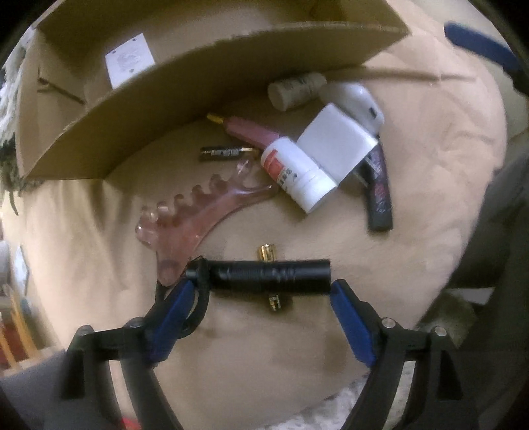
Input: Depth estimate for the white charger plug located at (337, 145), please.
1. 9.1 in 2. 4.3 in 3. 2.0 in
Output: 2. 4.3 in
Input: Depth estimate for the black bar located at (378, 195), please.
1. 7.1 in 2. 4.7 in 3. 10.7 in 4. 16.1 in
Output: 2. 4.7 in
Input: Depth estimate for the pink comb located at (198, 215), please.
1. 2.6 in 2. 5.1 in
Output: 2. 5.1 in
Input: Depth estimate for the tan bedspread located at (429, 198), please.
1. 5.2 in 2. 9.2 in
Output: 1. 5.2 in
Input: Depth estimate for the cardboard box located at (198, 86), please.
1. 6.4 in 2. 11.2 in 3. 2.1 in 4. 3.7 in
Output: 4. 3.7 in
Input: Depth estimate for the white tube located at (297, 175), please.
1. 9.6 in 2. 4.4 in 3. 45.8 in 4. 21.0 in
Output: 2. 4.4 in
